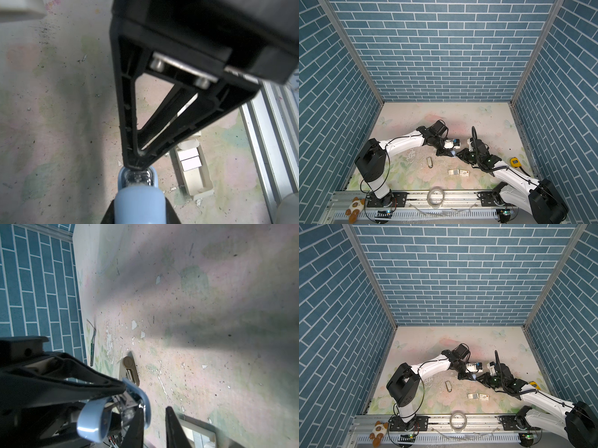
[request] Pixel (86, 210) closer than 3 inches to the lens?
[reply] No.
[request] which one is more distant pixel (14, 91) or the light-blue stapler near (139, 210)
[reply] Pixel (14, 91).
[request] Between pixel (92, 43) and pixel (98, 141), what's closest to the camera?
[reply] Pixel (98, 141).
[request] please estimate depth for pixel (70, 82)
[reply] 8.1 inches.
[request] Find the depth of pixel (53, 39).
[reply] 8.6 inches.
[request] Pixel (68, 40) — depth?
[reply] 8.7 inches.
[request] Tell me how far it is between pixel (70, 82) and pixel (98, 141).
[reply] 3.5 inches.
